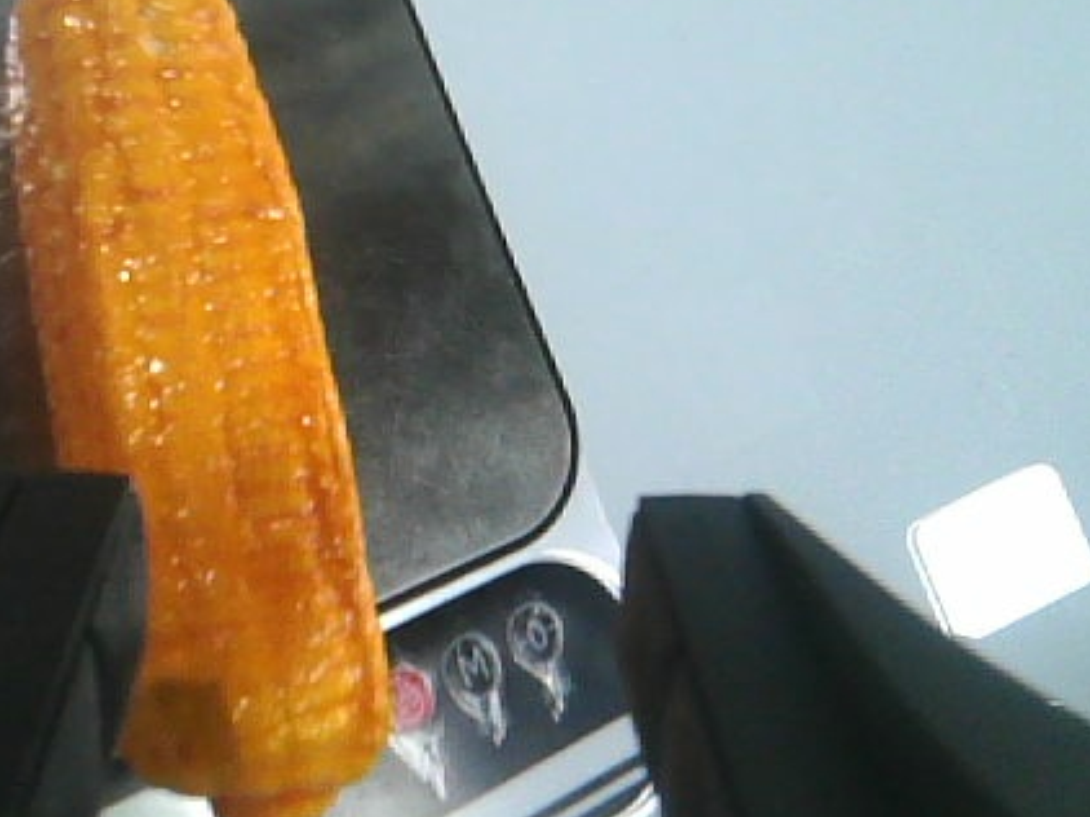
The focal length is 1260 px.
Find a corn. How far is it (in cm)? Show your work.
Pixel: (187, 371)
Edges: (48, 392), (321, 336)
Size in the image = √((321 - 48)² + (392 - 336)²) = 279 px
Physical size ≈ 4.0 cm
Depth = focal length × physical size / size in the image = 1260 × 4.0 / 279 = 18.1 cm
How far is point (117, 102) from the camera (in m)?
0.175
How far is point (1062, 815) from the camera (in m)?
0.067
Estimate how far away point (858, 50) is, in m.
0.344
